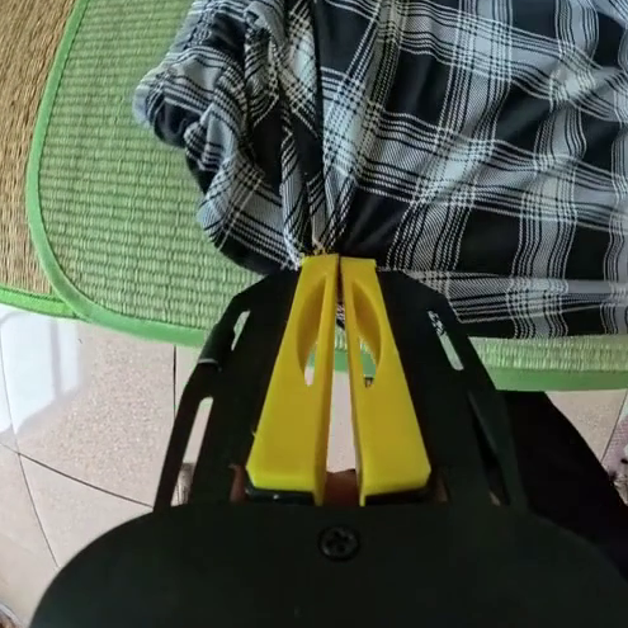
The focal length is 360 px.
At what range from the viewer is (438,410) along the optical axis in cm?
7.4

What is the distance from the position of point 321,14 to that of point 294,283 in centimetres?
13.2

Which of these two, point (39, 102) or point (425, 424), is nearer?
point (425, 424)

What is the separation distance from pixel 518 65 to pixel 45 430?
116.9 centimetres

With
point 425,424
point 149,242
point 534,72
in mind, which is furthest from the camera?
point 149,242

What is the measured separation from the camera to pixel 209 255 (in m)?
0.189

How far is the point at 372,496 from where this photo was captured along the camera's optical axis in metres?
0.064

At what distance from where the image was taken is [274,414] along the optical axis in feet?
0.246

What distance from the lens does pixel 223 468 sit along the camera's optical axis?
0.218 feet

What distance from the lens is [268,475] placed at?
65 millimetres

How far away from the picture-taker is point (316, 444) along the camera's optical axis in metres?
0.070

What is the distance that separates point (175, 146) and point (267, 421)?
0.560 ft

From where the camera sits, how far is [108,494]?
32.81 inches

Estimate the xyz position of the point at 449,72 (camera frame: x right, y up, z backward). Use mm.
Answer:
(68, 121, -146)

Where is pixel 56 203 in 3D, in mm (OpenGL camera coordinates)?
(-165, 65, -186)

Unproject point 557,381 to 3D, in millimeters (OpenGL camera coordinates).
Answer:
(150, -46, -190)

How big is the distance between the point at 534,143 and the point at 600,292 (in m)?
0.097

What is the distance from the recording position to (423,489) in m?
0.064

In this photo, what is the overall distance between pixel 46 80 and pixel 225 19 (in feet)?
0.465

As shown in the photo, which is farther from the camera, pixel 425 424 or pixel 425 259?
pixel 425 259

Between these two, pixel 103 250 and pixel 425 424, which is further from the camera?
pixel 103 250

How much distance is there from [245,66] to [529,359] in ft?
0.729

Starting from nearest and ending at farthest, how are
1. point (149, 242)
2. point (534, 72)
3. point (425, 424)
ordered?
point (425, 424) < point (534, 72) < point (149, 242)
